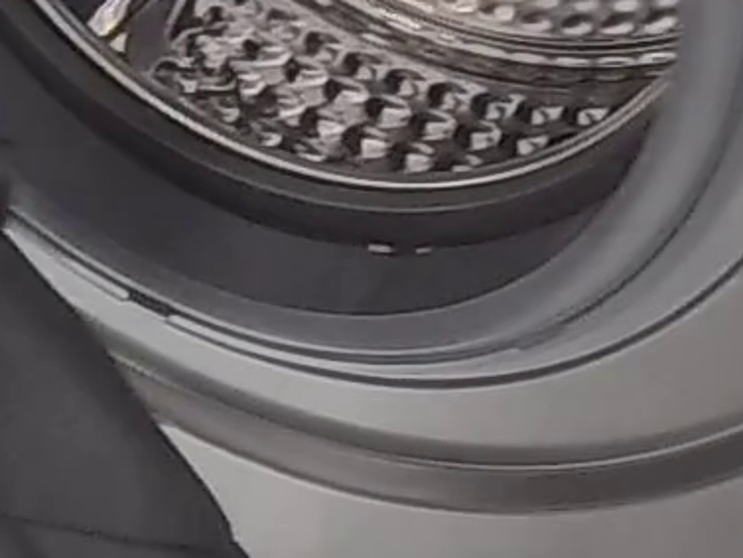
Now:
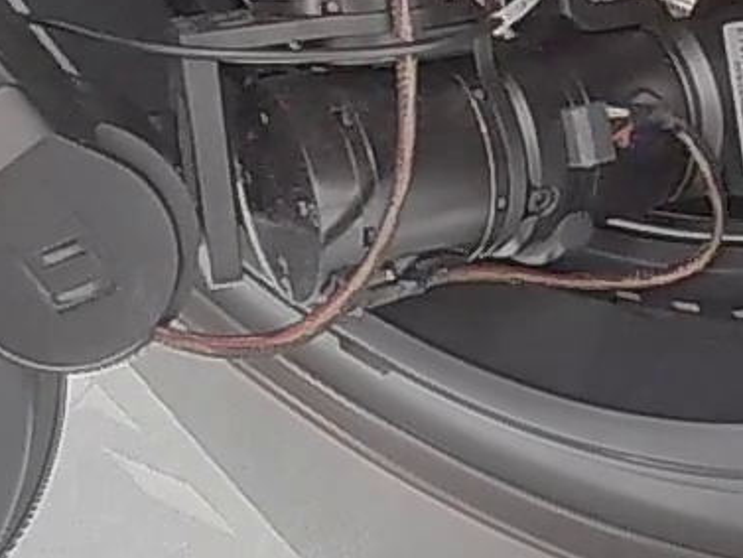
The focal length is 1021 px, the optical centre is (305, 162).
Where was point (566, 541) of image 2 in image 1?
[337, 474]
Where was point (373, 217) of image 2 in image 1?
moved
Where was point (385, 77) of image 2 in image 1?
moved
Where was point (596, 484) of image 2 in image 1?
[356, 410]
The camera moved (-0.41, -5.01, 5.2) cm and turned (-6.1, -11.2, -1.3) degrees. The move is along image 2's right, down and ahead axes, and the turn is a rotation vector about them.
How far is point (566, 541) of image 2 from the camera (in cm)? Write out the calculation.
Same point in image 1: (337, 474)
Lens distortion: too large to triangulate
Depth by eye ~ 33.5 cm
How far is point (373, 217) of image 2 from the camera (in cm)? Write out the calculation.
Same point in image 1: it moved, so can't triangulate
Depth by eye ~ 23.0 cm
